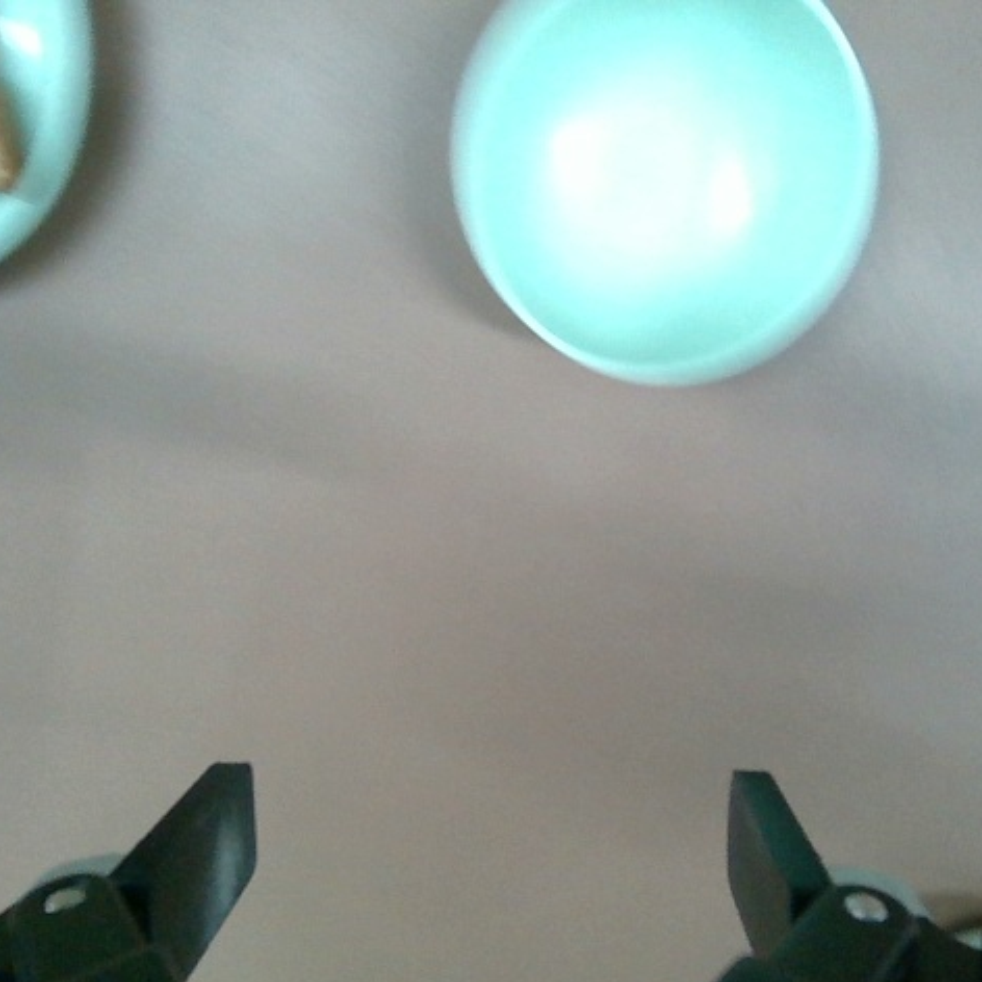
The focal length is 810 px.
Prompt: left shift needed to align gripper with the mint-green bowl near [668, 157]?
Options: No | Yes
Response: No

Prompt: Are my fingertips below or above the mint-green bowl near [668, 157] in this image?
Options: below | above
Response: below

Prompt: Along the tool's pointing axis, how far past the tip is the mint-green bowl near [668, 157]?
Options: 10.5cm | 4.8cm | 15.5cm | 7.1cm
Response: 15.5cm

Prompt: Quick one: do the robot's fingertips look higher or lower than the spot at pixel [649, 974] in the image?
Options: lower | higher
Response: higher

